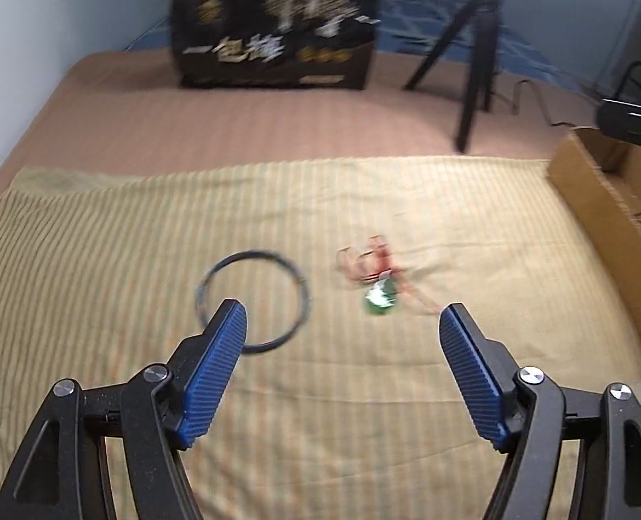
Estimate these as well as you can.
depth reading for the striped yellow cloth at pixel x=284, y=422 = 17.0 centimeters
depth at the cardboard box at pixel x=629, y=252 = 19.7 centimeters
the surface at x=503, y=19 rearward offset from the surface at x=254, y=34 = 88.3 centimeters
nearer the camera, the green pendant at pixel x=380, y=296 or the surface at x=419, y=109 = the green pendant at pixel x=380, y=296
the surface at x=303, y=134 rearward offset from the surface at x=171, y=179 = 5.4 centimeters
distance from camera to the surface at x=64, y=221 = 22.3 centimeters
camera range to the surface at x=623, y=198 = 28.9 centimeters
